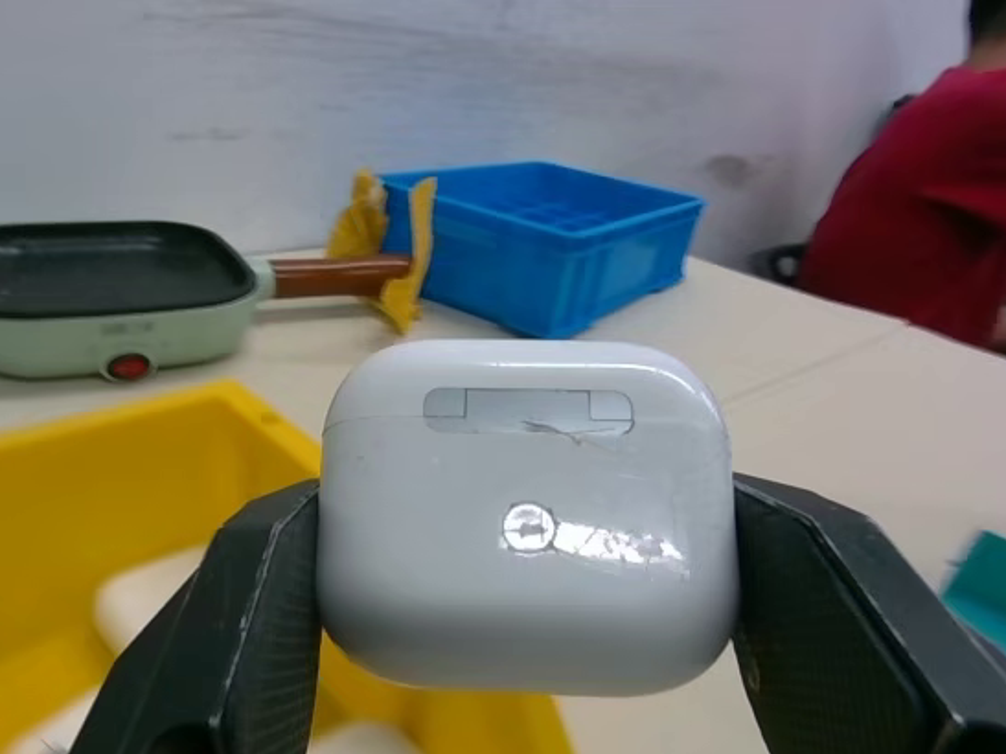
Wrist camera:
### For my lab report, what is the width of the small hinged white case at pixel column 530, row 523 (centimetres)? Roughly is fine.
5 cm

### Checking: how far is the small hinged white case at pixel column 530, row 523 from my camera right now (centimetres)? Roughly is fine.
9 cm

